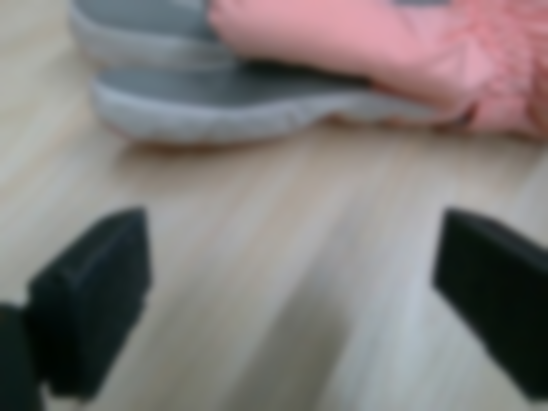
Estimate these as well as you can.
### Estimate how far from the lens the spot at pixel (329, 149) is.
15.8 cm.

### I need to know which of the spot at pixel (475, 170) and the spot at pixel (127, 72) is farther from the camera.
The spot at pixel (475, 170).

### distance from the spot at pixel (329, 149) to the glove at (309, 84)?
3.2 cm.

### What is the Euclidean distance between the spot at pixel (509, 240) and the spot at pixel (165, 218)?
10.3 cm.

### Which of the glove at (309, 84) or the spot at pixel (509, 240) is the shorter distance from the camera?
The spot at pixel (509, 240).

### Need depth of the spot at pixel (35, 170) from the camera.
13.1 cm.

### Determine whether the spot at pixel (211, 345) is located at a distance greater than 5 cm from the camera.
Yes.

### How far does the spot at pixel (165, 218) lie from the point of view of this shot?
13.2 cm.

